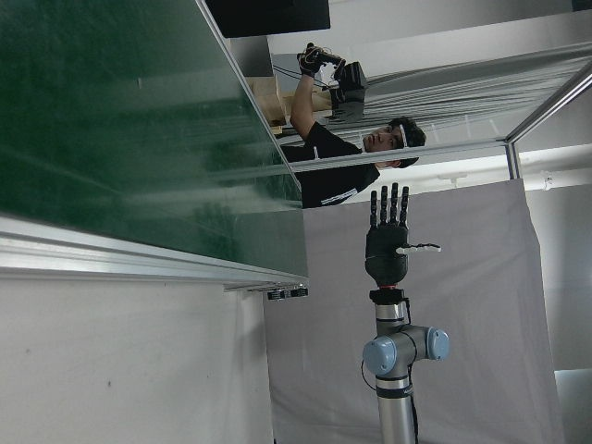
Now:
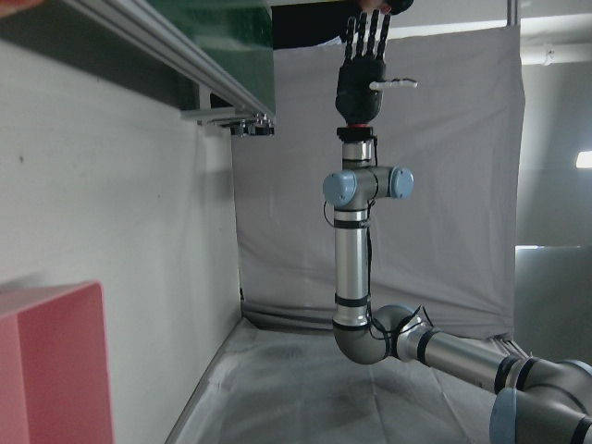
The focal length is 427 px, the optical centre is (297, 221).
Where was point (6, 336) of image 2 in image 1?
out of view
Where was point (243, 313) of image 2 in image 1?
out of view
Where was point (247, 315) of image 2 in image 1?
out of view
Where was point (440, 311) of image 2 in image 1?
out of view
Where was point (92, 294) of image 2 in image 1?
out of view
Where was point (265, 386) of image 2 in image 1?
out of view
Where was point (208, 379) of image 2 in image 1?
out of view
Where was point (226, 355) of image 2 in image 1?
out of view
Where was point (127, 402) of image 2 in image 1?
out of view
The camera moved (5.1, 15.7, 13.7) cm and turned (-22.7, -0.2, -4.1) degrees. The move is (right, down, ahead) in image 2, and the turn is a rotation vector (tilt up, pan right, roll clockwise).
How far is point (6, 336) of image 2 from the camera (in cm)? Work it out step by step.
In image 1: out of view, so can't triangulate
Estimated depth ≈ 43.2 cm
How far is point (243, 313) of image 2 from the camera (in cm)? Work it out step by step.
In image 1: out of view, so can't triangulate
Estimated depth ≈ 136.7 cm
